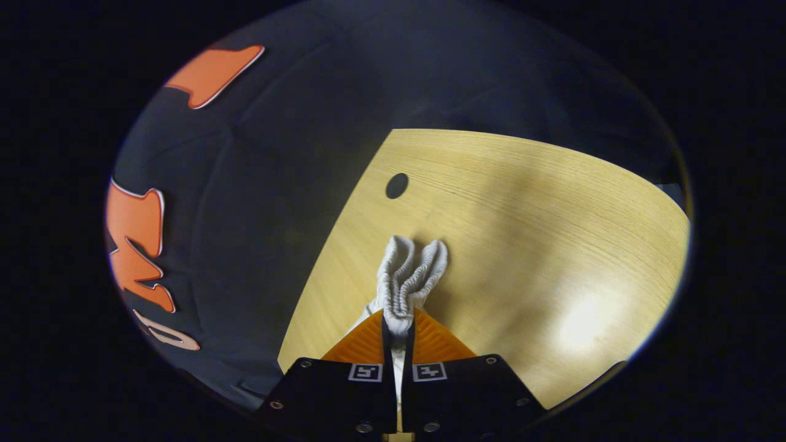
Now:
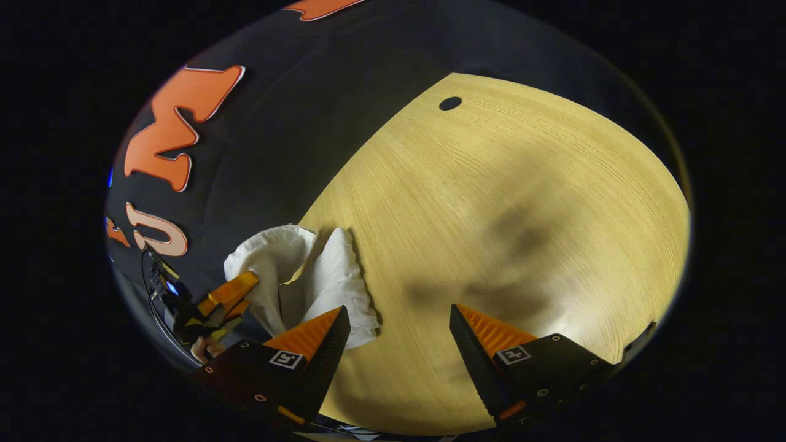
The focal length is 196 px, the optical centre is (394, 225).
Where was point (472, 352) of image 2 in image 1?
on the gripper
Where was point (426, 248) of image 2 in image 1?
hidden
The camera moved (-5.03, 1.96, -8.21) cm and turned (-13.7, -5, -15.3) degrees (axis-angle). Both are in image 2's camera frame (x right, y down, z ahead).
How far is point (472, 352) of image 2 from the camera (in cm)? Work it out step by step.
Same point in image 1: it moves with the camera, so can't triangulate
Depth by eye ~ 8.4 cm
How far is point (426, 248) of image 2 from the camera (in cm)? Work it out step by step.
Same point in image 1: hidden, so can't triangulate
Depth by eye ~ 26.4 cm
